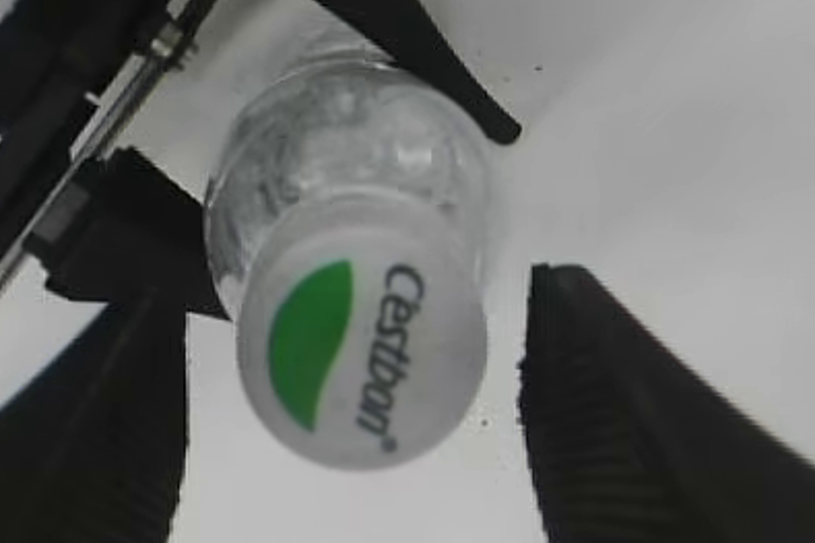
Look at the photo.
- Give me the depth of the white cap at (362, 329).
- 120 millimetres
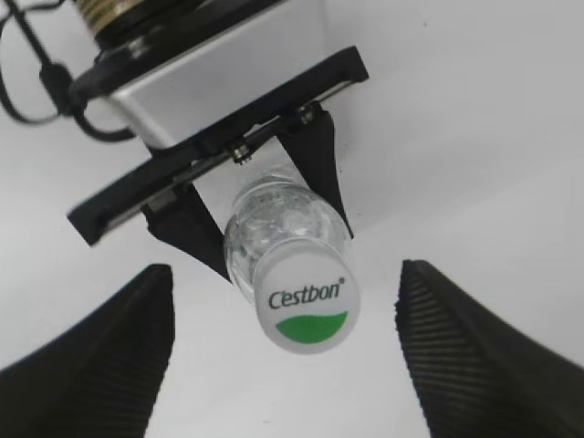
- Give me the depth of the cap at (309, 299).
- 133 millimetres
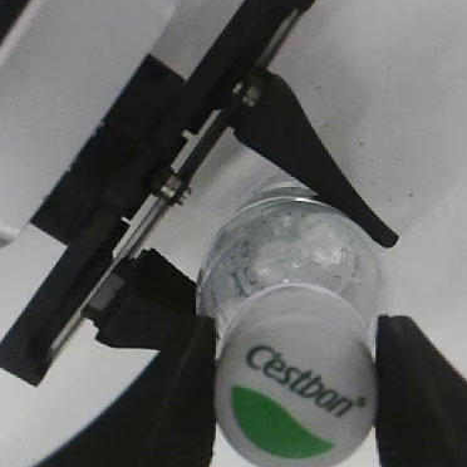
- Give me the depth of the cap at (295, 389).
- 112 millimetres
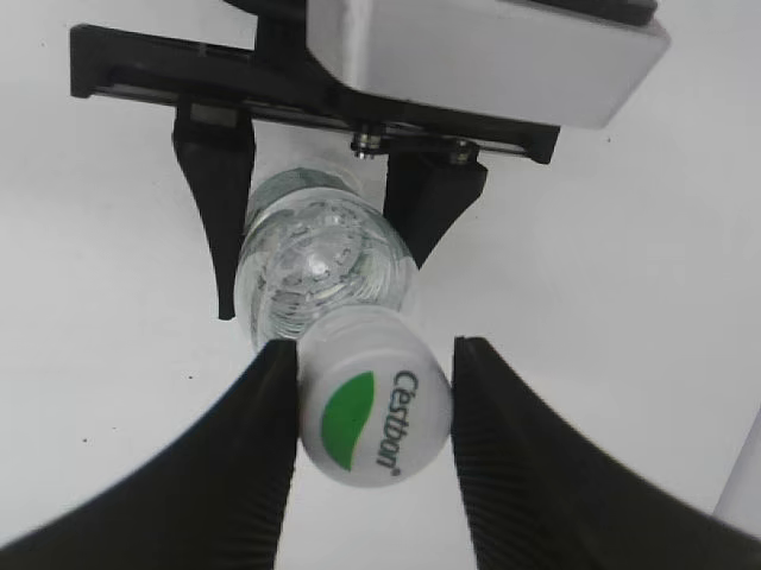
- Give me the depth of the white cap at (375, 410).
- 111 millimetres
